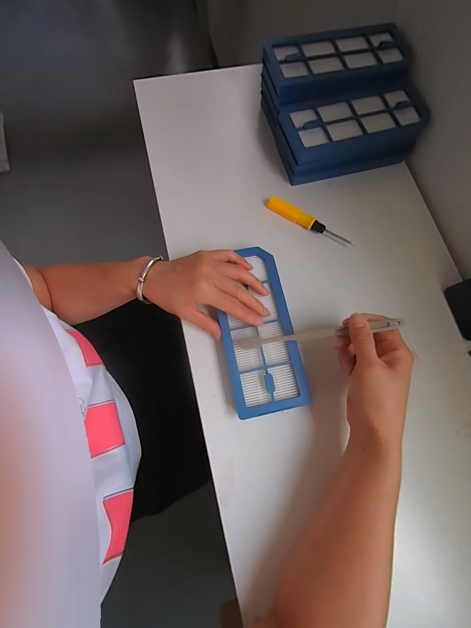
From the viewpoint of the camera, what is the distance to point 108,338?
1.576ft

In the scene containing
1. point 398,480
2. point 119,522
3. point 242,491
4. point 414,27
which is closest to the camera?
point 398,480

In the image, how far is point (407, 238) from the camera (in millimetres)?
374

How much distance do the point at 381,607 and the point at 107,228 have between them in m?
1.447

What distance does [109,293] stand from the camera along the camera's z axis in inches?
12.91

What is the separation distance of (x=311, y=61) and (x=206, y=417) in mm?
506

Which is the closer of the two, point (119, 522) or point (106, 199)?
point (119, 522)

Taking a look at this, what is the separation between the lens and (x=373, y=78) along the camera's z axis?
367mm

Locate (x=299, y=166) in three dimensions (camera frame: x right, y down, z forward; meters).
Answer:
(0.089, -0.206, 0.358)

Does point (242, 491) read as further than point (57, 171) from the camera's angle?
No

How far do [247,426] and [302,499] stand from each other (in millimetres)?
94

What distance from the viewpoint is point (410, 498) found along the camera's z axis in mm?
318

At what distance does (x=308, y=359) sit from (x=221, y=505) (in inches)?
7.53

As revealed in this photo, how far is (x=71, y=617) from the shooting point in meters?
0.156

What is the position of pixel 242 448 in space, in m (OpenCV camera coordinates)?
(0.008, 0.157, 0.299)

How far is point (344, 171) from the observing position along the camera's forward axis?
1.292 ft

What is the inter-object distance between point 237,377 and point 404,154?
42.0 centimetres

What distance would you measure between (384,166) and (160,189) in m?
0.354

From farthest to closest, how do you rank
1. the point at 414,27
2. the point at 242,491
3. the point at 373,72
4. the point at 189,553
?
the point at 414,27 → the point at 189,553 → the point at 373,72 → the point at 242,491

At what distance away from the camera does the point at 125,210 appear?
3.989 feet

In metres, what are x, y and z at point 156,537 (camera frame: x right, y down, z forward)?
(-0.155, 0.441, 0.504)

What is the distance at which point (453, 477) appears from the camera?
31.0 cm

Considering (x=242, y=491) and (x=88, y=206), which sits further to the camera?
(x=88, y=206)
